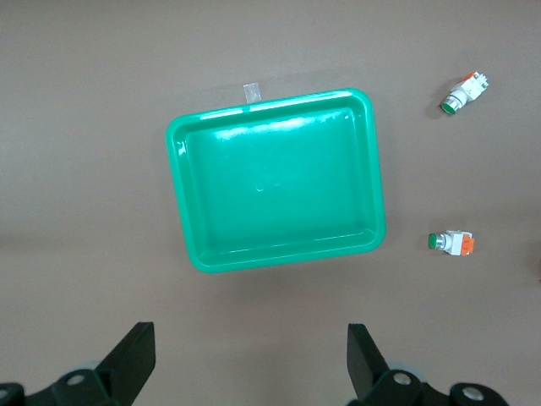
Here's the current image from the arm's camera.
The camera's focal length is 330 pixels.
Would the whitish-grey button make it through a 2 centimetres-wide passage?
A) Yes B) No
-> B) No
How far apart are the whitish-grey button @ (454, 244) and the green tray @ (179, 144) in real space, point to point?
A) 105.9 centimetres B) 49.5 centimetres C) 484.5 centimetres D) 226.5 centimetres
-> B) 49.5 centimetres
i need the depth for the whitish-grey button
A) 14.3 centimetres B) 55.3 centimetres C) 28.1 centimetres D) 7.3 centimetres
-> B) 55.3 centimetres
Planning a pinch grasp: is the green tray narrower than the 19 centimetres finger gap?
A) Yes B) No
-> B) No
